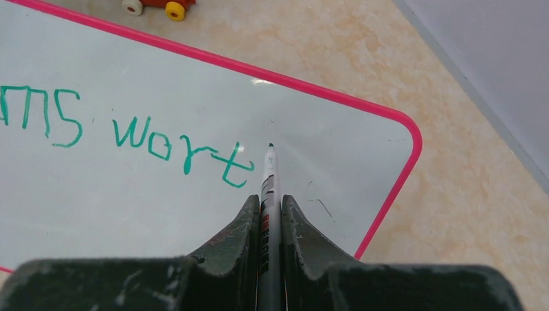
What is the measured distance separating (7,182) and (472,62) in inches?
23.61

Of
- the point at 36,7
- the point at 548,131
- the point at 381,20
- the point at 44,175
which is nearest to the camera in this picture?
the point at 36,7

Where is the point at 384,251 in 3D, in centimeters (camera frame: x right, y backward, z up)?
(14.8, -39.4, -12.8)

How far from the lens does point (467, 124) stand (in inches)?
17.73

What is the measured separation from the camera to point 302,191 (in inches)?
8.71

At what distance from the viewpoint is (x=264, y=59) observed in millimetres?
458

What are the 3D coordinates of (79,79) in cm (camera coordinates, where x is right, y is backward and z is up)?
(-13.8, -21.3, 5.4)

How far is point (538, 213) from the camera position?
420 millimetres

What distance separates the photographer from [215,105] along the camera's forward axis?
0.207m

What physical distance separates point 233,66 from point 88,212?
18.9cm

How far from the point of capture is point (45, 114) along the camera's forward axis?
231 millimetres

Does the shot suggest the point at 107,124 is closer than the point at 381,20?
Yes

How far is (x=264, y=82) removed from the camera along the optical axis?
0.198m

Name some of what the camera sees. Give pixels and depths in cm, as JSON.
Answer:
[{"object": "grey marker", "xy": [269, 169], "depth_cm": 16.4}]

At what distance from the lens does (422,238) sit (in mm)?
401

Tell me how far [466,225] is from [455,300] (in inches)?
18.22

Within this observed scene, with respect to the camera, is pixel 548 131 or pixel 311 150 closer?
pixel 311 150

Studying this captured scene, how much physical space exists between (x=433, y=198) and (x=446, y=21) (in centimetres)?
27.5
